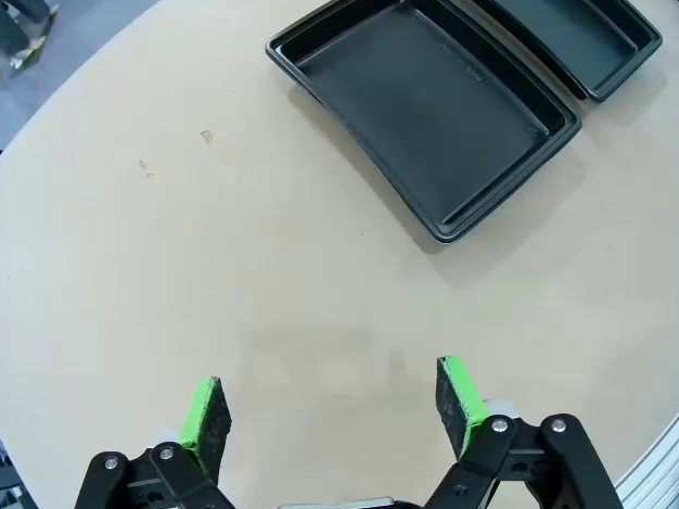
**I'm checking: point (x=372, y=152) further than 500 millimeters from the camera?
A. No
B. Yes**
A.

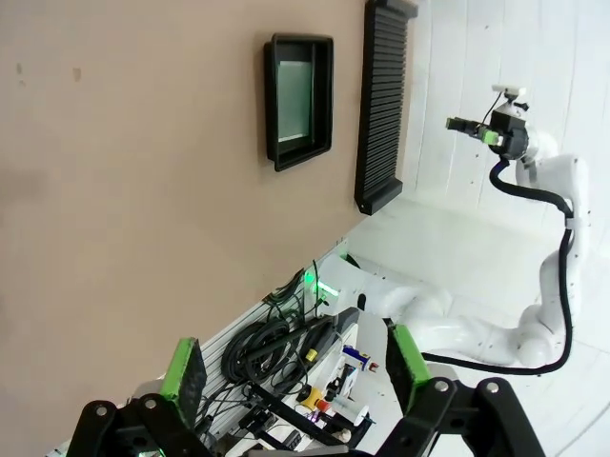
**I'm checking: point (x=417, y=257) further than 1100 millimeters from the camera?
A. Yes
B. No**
A.

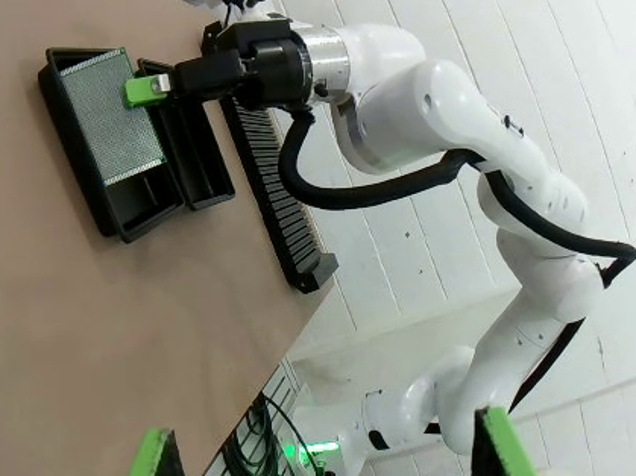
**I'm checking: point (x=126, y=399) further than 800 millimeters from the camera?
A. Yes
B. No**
B.

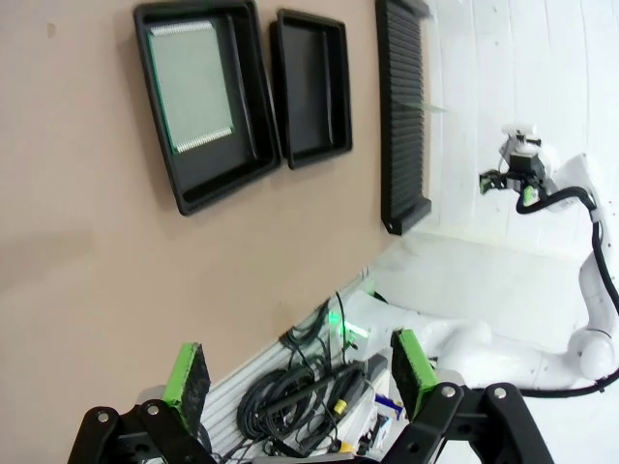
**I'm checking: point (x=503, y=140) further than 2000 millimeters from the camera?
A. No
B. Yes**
A.

